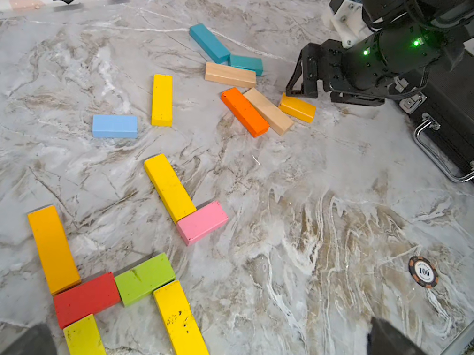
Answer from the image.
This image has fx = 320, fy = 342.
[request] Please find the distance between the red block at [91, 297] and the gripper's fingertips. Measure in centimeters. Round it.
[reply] About 27 cm.
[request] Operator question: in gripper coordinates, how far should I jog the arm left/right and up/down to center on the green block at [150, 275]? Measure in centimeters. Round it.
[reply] Left 6 cm; down 17 cm.
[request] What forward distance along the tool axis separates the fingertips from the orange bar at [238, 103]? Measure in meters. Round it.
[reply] About 0.42 m.
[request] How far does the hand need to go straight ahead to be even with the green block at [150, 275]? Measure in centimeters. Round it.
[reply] About 19 cm.
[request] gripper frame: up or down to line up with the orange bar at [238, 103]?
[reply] Down.
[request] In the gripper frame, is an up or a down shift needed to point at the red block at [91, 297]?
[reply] Down.
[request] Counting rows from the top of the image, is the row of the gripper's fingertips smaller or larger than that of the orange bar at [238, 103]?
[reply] Larger.
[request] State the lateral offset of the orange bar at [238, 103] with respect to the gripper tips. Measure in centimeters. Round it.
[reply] Right 5 cm.
